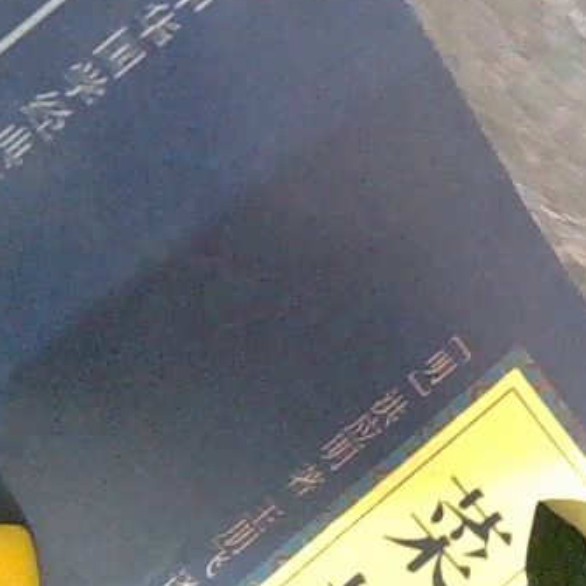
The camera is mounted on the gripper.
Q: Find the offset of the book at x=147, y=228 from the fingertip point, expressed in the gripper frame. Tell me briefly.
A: Go 1.6cm to the left, 4.0cm up and 1.2cm forward.
